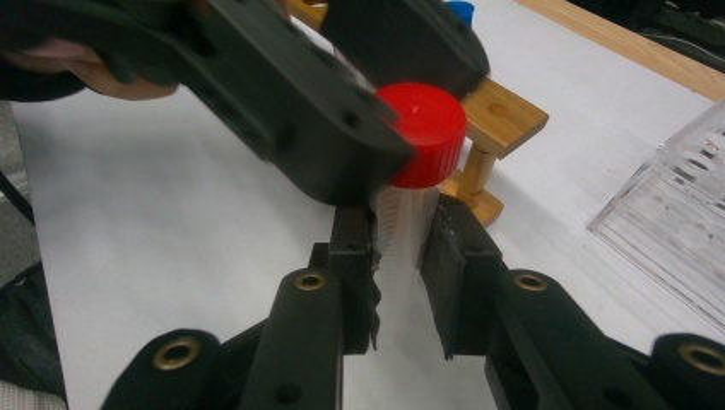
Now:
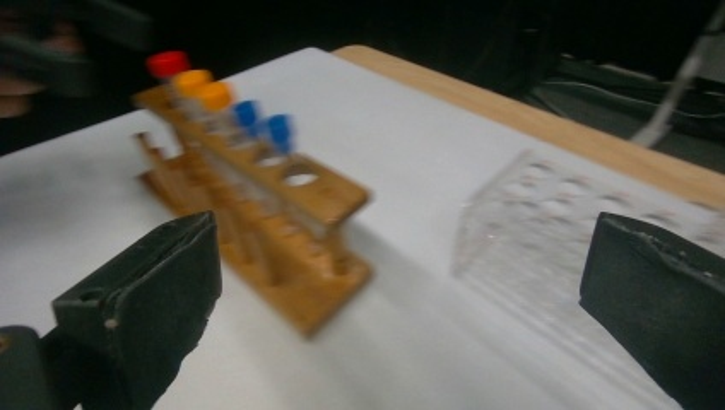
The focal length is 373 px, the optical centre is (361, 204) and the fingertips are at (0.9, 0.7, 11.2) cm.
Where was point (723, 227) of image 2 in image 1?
out of view
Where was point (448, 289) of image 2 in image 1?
[583, 243]
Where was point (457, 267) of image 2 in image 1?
[601, 222]
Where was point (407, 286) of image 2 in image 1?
[535, 232]
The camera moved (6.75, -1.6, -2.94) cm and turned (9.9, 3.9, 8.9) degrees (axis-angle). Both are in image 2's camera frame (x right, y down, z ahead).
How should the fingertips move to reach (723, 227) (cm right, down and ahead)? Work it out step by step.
In image 1: out of view, so can't triangulate
Depth ≈ 18.8 cm
Right of the camera ≈ 18.4 cm
Down from the camera ≈ 1.2 cm
From the fingertips = (right, down, depth) - fingertips = (18.4, 1.2, 18.8) - (0.9, 0.7, 11.2) = (17.5, 0.5, 7.6) cm
Between the fingers? no
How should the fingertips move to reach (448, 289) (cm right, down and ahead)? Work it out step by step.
In image 1: (583, 243)
Lens distortion: small
Corrected for the turn = (583, 243) rotated by (-9.9, -3.9, -8.9) degrees = (563, 274)
Parallax in x = 563 - 448 = 115 px
Pixels from centre = 563 - 361 = 202 px
Depth = (focal length * move right - pixels from centre * move ahead) / parallax = (373 * 6.75 - 202 * (-2.94)) / 115 = (2517.75 - (-593.88)) / 115 = 3111.63 / 115 = 27.1 cm
Right of the camera = (x - centre x) * depth / focal length = (448 - 361) * 27.1 / 373 = 6.3 cm
Down from the camera = (y - centre y) * depth / focal length = (289 - 204) * 27.1 / 373 = 6.2 cm
From the fingertips = (right, down, depth) - fingertips = (6.3, 6.2, 27.1) - (0.9, 0.7, 11.2) = (5.4, 5.5, 15.9) cm
Between the fingers? no
